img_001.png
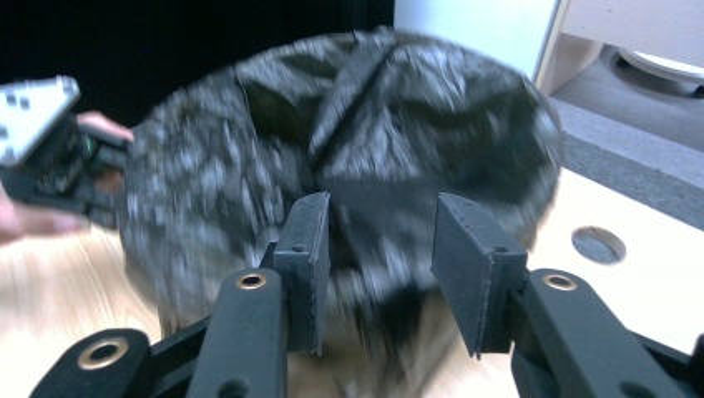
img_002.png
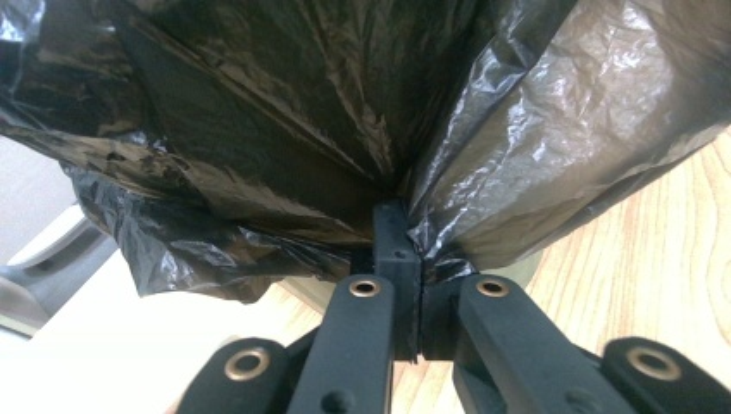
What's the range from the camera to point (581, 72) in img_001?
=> about 171 centimeters
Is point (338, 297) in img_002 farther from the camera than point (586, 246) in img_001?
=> nope
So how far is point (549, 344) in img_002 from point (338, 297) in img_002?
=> about 4 centimeters
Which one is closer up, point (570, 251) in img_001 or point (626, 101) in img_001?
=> point (570, 251) in img_001
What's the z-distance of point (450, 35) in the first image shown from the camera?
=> about 168 centimeters
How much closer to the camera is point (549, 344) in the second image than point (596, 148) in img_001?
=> 128 centimeters
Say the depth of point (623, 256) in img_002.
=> about 20 centimeters
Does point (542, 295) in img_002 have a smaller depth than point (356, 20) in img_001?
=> yep
